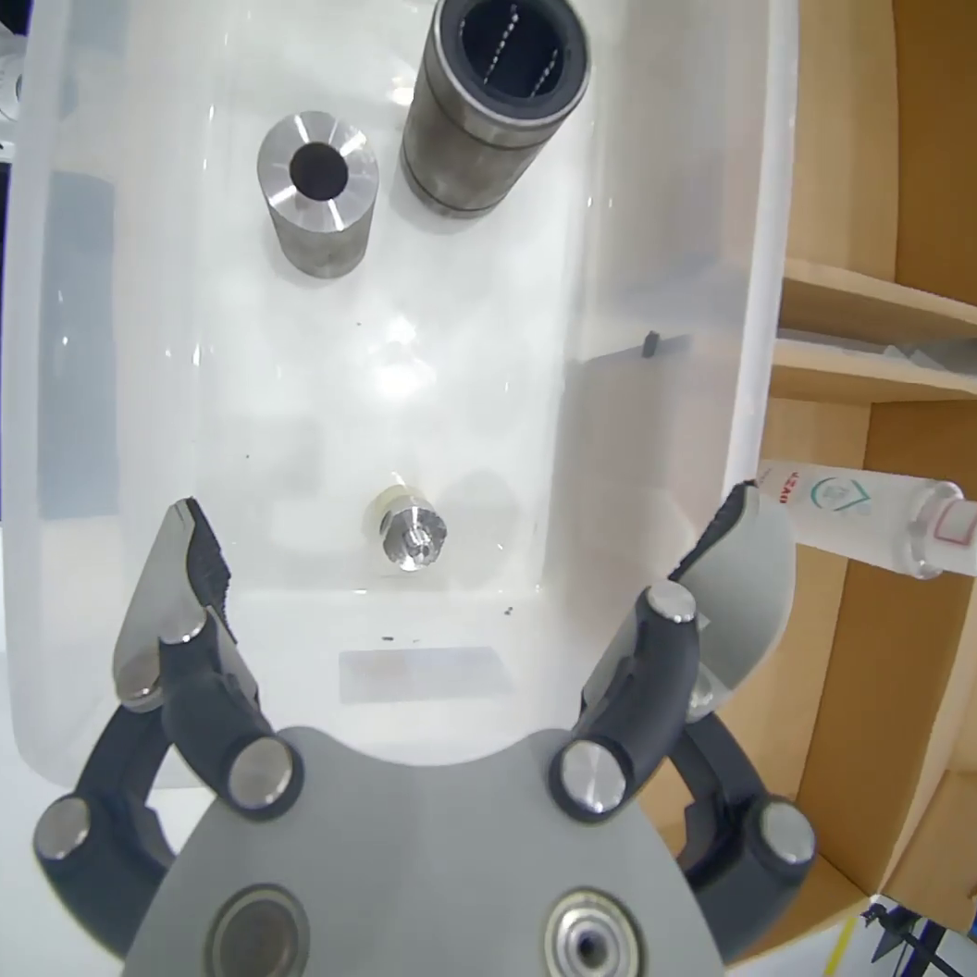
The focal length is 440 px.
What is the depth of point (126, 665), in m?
0.082
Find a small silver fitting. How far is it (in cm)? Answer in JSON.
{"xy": [410, 539], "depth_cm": 17.3}
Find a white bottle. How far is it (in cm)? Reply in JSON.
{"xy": [880, 525], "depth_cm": 16.6}
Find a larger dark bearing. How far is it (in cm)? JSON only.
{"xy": [493, 100], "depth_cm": 12.6}
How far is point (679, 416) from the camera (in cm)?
15.0
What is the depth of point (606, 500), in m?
0.190
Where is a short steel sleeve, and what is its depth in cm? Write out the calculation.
Location: (322, 188)
Edge pixels: (268, 211), (378, 174)
Apparent span = √((378 - 268)² + (211 - 174)²) = 116 px
Real span ≈ 3.7 cm
Distance = focal length × real span / apparent span = 440 × 3.7 / 116 = 14.0 cm
